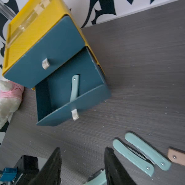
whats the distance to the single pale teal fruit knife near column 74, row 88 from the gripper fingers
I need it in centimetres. Estimated at 20.4 centimetres.
